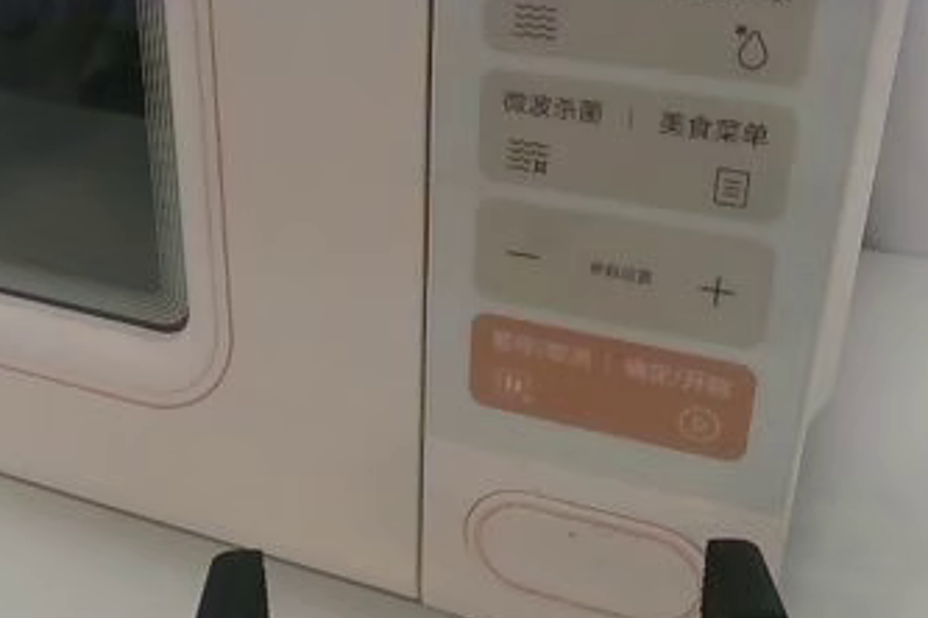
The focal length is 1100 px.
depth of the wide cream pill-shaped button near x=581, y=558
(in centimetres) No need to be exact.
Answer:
around 25 cm
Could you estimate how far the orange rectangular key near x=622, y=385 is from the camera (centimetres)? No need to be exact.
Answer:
around 22 cm
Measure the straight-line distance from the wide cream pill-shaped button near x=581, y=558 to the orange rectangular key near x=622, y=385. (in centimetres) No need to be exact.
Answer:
around 5 cm
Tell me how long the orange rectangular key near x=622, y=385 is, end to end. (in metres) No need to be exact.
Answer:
around 0.06 m
